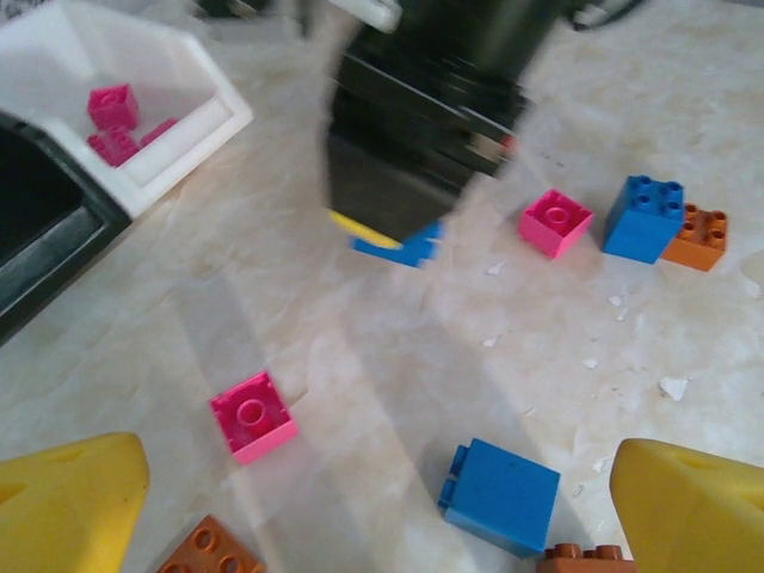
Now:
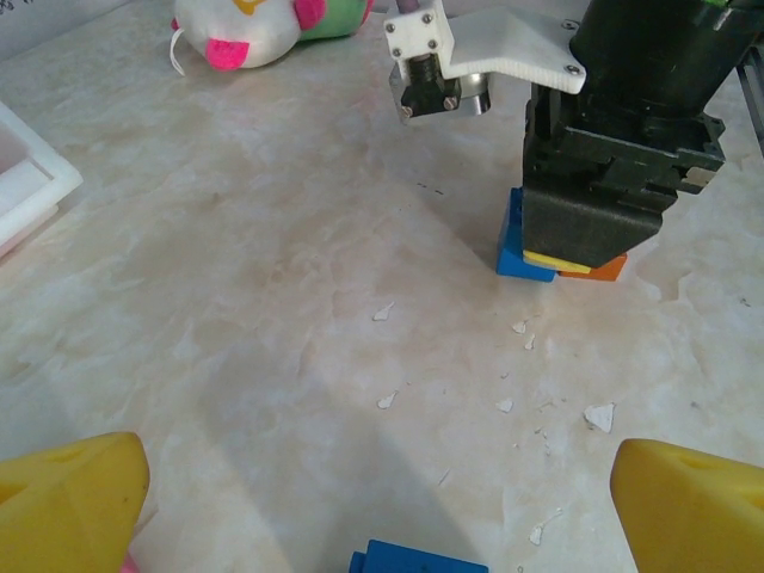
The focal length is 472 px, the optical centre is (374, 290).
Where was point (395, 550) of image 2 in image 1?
[492, 448]
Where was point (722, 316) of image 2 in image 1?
out of view
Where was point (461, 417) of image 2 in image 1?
[551, 365]
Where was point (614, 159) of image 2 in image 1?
moved
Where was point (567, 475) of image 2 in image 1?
[634, 428]
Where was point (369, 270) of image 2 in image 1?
[487, 229]
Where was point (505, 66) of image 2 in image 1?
moved
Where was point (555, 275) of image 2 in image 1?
[658, 259]
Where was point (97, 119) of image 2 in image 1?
[256, 57]
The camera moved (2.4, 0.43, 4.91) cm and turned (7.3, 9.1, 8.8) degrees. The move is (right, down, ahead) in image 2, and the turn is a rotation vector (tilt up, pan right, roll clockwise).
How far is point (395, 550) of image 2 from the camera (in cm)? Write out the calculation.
Same point in image 1: (492, 448)
Lens distortion: small
Without the rotation = (492, 448) rotated by (-7.3, -9.1, -8.8) degrees = (446, 497)
Shift in y = 497 − 550 = -53 px
Pixels from centre = 497 − 290 = 207 px
Depth = (focal length × move down − pixels from centre × move ahead) / shift = (472 × 0.43 − 207 × 4.91) / (-53) = (202.96 − 1016.37) / (-53) = -813.41 / (-53) = 15.3 cm
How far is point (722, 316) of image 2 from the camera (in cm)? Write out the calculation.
Same point in image 1: out of view, so can't triangulate
Depth ≈ 24.6 cm
